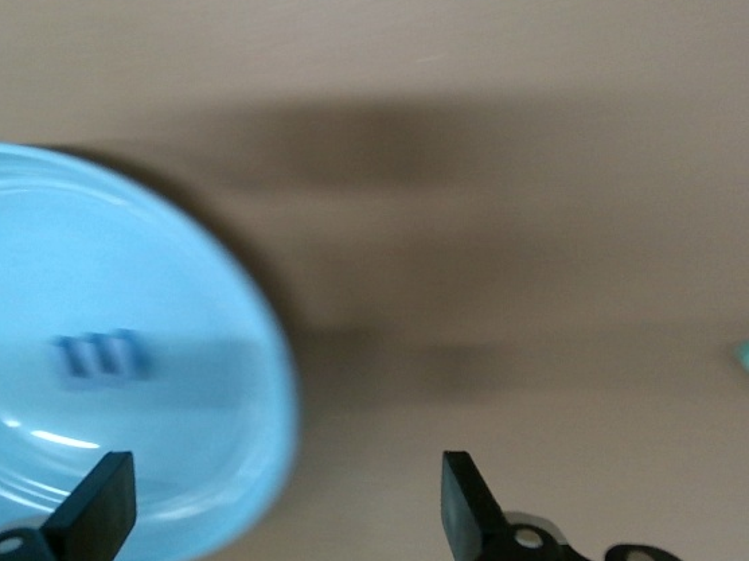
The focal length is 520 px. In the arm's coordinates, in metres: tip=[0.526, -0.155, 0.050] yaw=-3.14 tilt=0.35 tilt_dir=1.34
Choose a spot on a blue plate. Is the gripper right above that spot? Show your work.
Blue plate: at (71, 323)
Going straight down, the gripper lands at: (309, 356)
Offset right in the picture: about -0.098 m
Offset up in the picture: about 0.015 m
Picture right, in the arm's axes = (cos(yaw), sin(yaw)) = (cos(-3.14), sin(-3.14)) = (-1.000, -0.002)
Picture up, in the arm's axes = (-sin(yaw), cos(yaw)) = (0.002, -1.000)
Move = offset right * picture right + offset up * picture up = -0.098 * (-1.000, -0.002) + 0.015 * (0.002, -1.000) = (0.098, -0.015) m
Goal = tip + move = (0.526, -0.155) + (0.098, -0.015) = (0.624, -0.170) m
Distance to move = sqrt(0.098^2 + (-0.015)^2) = 0.099 m
Lined up (within 0.02 m)? 0.099 >= 0.02, so no
